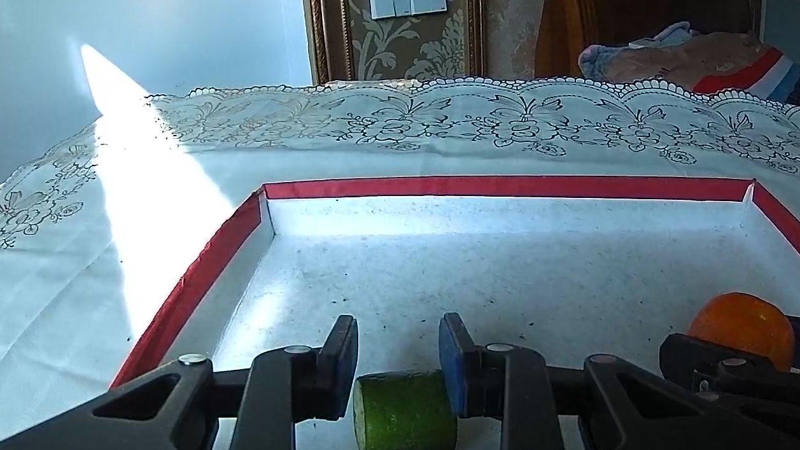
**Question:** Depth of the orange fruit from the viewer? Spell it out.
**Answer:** Thirteen centimetres

